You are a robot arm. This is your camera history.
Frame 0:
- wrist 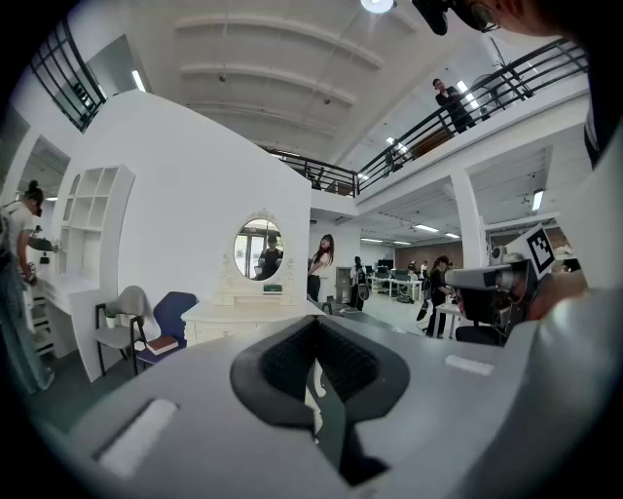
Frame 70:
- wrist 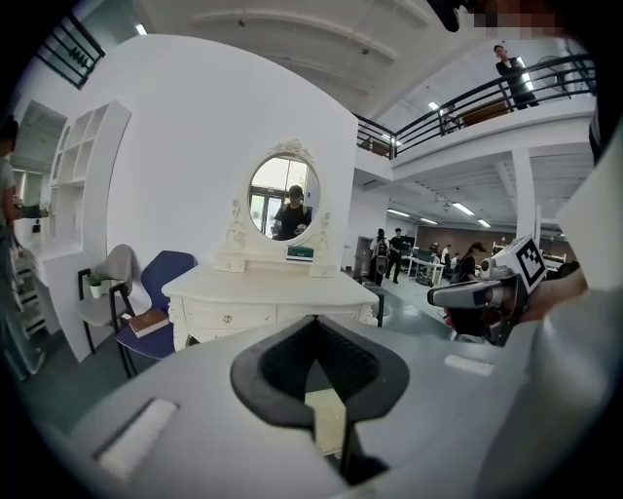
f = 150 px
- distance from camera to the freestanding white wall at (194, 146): 0.68 meters
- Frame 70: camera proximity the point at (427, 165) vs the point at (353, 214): the point at (427, 165)
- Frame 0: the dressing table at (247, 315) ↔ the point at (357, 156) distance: 5.53 meters
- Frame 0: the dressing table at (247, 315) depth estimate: 0.89 meters
